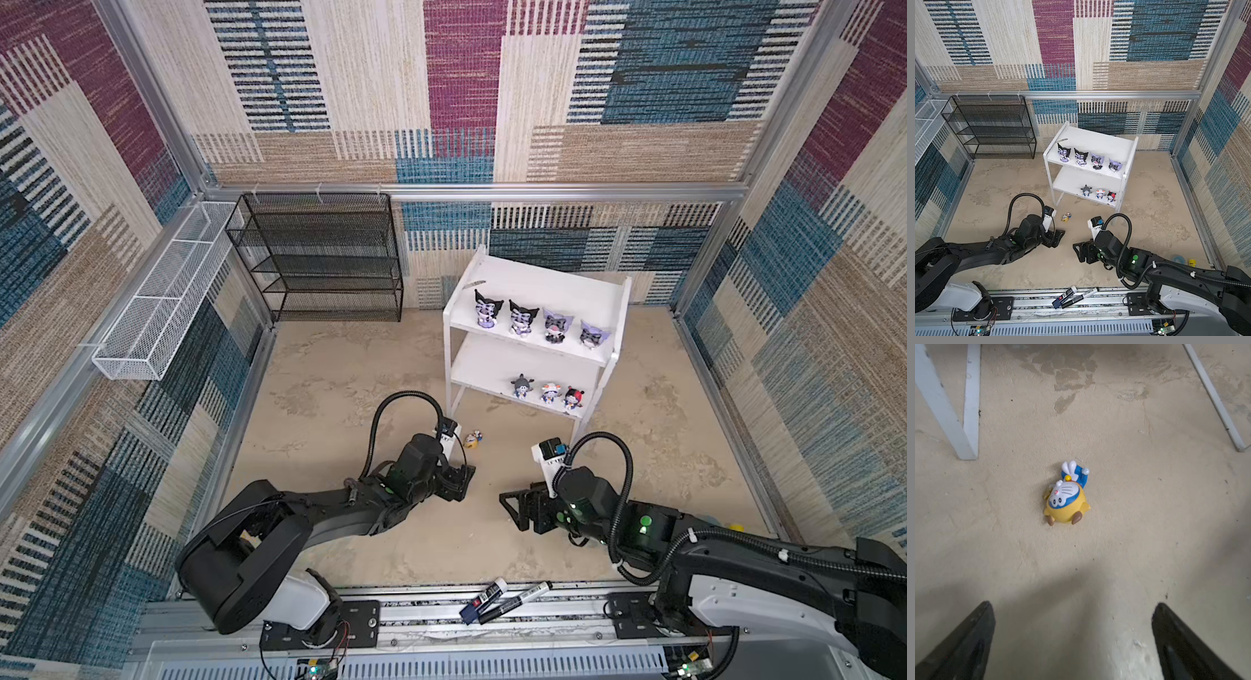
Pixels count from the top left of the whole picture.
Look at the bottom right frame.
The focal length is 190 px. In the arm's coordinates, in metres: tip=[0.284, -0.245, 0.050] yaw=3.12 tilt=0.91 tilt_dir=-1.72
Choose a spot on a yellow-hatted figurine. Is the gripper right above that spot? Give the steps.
Yellow-hatted figurine: pixel (1066, 495)
Going straight down, the gripper lands at: (1067, 611)
Offset right in the image ≈ -0.006 m
Offset up in the image ≈ 0.066 m
Image right, in the arm's axes = (cos(yaw), sin(yaw)) = (cos(3.12), sin(3.12)) = (-1.000, 0.022)
Image up, in the arm's axes = (-sin(yaw), cos(yaw)) = (-0.022, -1.000)
Move = offset right · image right + offset up · image up = -0.006 · (-1.000, 0.022) + 0.066 · (-0.022, -1.000) = (0.005, -0.066) m
Target = tip + move = (0.284, -0.245) + (0.005, -0.066) = (0.289, -0.311) m
Distance to move = √(0.005² + (-0.066)²) = 0.066 m
Lined up (within 0.02 m)? 0.066 ≥ 0.02, so no
